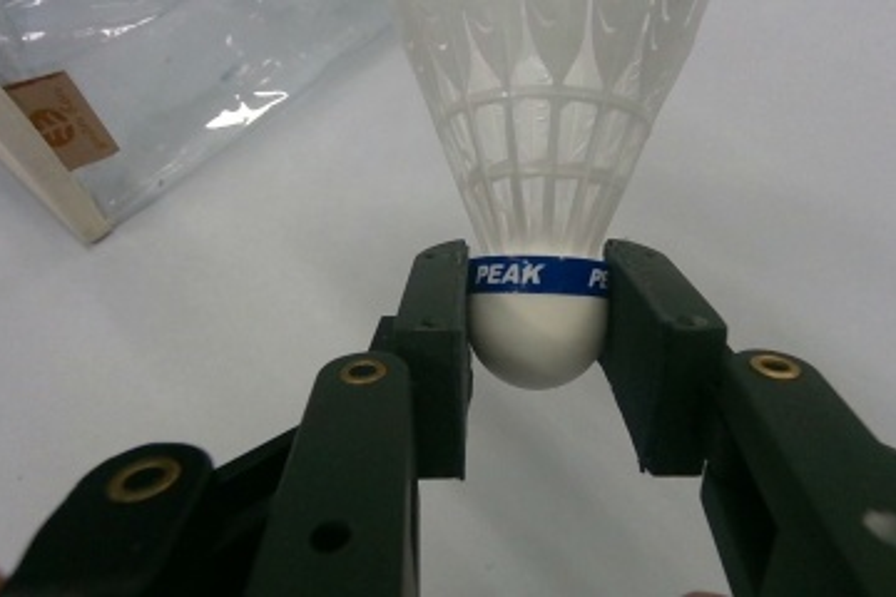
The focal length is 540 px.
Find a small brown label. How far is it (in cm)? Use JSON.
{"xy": [48, 98], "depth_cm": 17.1}
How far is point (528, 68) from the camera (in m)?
0.082
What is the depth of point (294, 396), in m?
0.171
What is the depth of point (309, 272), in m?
0.193
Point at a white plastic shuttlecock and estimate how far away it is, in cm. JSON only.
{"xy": [546, 73], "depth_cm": 8.2}
